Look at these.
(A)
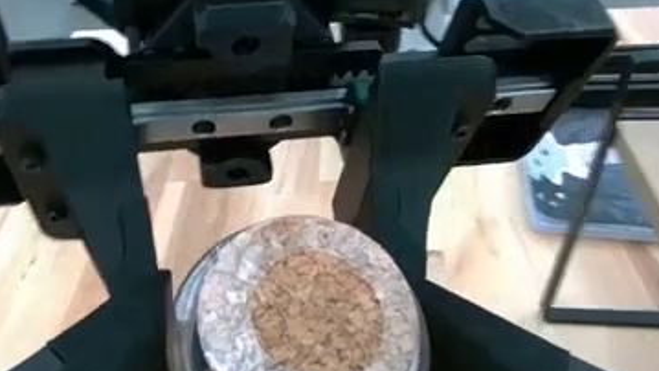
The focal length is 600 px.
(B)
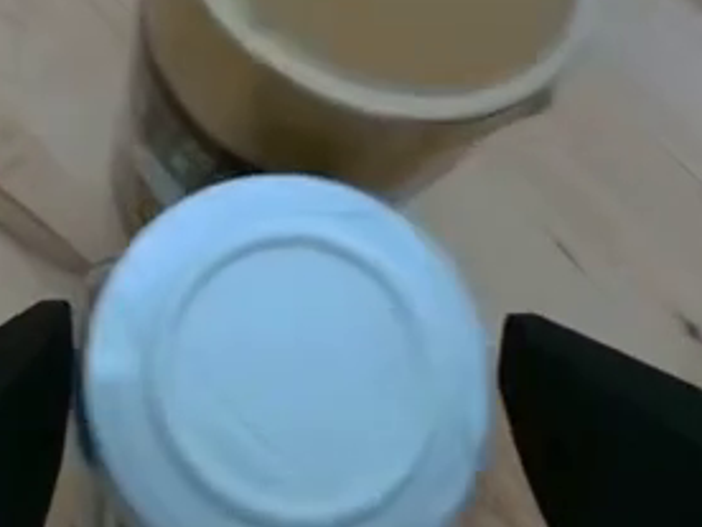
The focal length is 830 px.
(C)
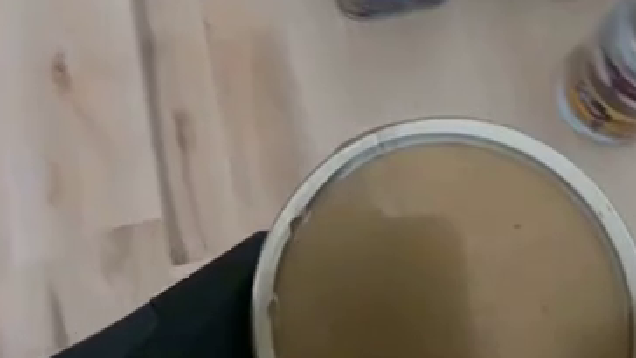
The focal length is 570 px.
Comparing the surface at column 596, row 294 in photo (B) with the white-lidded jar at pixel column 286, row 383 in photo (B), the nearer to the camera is the white-lidded jar at pixel column 286, row 383 in photo (B).
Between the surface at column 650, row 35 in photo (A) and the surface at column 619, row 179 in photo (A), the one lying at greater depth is the surface at column 650, row 35 in photo (A).
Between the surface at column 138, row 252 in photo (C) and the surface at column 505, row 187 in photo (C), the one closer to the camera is the surface at column 505, row 187 in photo (C).
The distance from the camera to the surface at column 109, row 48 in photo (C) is 15.2 inches.
